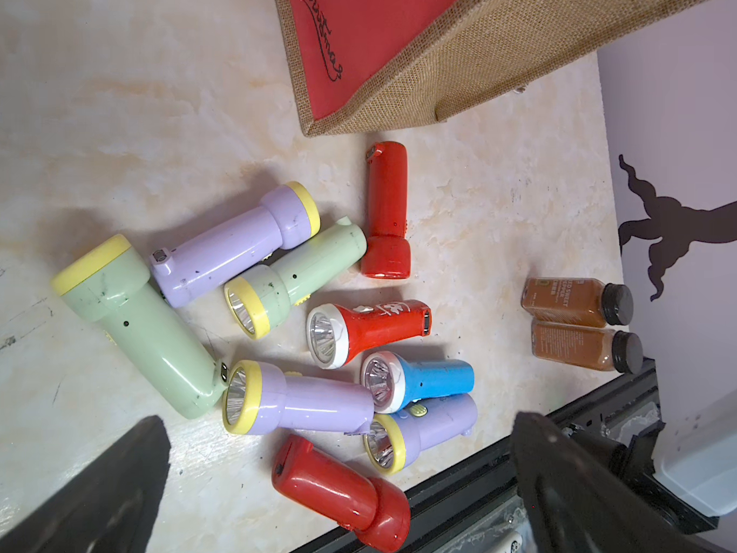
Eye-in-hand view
From the camera's view, would pushing the red flashlight at pixel (316, 481) on its left side make it slide toward the lilac flashlight at pixel (194, 267)? no
If the red flashlight at pixel (316, 481) were shoved sideways into the lilac flashlight at pixel (194, 267), which side of the red flashlight at pixel (316, 481) would take the hit, right or left, as the camera sees it? left
If the picture loses rows of pixels from its bottom, does the red flashlight at pixel (316, 481) outlast the lilac flashlight at pixel (194, 267)? no
